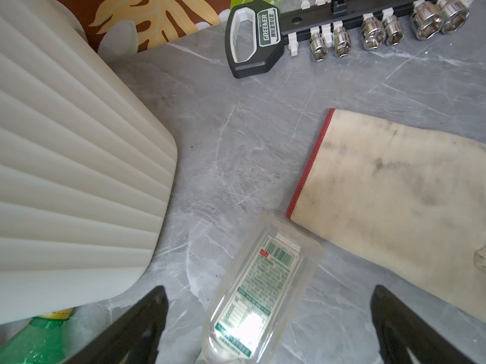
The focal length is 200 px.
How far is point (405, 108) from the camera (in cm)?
22.9
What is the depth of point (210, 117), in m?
0.281
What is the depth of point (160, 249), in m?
0.232
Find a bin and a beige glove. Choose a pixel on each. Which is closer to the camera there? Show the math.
Bin: pixel (55, 173), depth: about 12.7 cm
Beige glove: pixel (418, 195), depth: about 18.4 cm
Compare the depths: 12.7 < 18.4
Closer: bin
